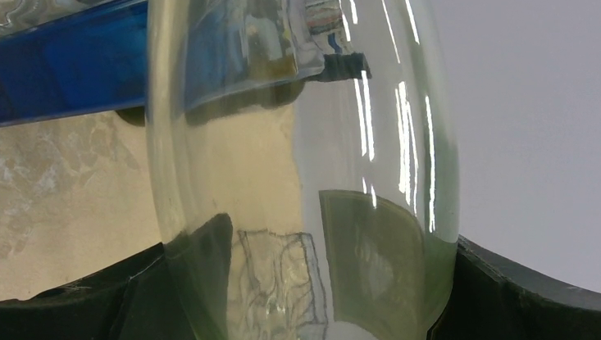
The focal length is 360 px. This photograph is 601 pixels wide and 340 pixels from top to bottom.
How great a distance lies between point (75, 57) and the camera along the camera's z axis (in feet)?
0.778

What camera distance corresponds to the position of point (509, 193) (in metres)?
0.613

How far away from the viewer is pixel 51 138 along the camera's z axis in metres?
0.347

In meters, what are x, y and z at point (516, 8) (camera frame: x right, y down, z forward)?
(0.361, -0.271, 0.577)

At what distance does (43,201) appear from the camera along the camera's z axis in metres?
0.338

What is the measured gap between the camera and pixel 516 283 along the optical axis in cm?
7.8

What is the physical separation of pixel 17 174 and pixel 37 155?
0.024 m

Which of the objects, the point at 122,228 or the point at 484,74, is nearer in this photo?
the point at 122,228

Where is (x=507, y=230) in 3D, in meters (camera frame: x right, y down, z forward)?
(0.375, 0.110, 0.613)

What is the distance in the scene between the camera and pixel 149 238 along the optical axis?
1.438ft

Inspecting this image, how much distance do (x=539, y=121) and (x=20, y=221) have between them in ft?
2.351

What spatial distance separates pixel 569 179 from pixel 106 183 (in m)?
0.695

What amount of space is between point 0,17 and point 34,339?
0.972ft

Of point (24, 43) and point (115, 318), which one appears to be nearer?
point (115, 318)

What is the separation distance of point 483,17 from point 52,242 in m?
0.684

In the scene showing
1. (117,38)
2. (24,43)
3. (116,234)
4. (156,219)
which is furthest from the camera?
(156,219)

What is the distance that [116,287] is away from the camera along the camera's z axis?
0.086 m

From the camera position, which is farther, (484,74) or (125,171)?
(484,74)

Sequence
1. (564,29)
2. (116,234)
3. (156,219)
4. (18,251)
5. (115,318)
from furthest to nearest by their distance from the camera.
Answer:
(564,29) → (156,219) → (116,234) → (18,251) → (115,318)

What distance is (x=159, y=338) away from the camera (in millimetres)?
100

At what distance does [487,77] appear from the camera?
1.974 feet

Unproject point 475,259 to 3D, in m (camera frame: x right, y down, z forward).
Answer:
(0.047, 0.024, 0.091)

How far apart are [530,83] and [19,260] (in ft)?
2.374
